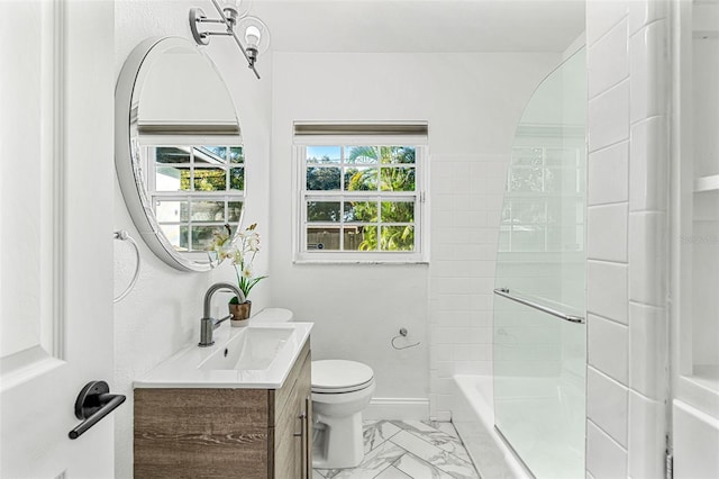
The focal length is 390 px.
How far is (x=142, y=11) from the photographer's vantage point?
1240 mm

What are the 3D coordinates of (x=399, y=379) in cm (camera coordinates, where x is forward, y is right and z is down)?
(273, 28, 98)

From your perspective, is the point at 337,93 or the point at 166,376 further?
the point at 337,93

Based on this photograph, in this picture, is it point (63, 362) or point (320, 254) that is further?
point (320, 254)

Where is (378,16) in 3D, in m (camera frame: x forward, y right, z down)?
(2.31, 0.11, -1.32)

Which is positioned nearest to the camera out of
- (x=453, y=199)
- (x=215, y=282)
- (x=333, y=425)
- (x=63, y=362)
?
(x=63, y=362)

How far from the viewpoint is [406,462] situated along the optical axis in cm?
218

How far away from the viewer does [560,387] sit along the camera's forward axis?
1.58m

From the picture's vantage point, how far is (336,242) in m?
2.85

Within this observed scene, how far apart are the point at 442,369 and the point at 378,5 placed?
7.61 feet

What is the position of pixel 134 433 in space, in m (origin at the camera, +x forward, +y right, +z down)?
(1.12, -0.64, 0.55)

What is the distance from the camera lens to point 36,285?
0.55 metres

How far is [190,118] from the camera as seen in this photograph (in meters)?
1.50

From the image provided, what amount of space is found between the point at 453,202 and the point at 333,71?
4.11ft

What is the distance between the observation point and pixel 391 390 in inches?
107

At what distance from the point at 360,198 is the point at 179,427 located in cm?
200

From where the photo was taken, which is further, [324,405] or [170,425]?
[324,405]

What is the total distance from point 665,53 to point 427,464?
2183 millimetres

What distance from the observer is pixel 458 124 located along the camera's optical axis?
108 inches

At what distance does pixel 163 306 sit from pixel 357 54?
2.16 meters

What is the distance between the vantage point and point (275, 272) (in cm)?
274

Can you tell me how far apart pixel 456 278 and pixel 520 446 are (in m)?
1.19

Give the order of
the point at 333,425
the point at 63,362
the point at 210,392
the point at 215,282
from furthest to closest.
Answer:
the point at 333,425, the point at 215,282, the point at 210,392, the point at 63,362
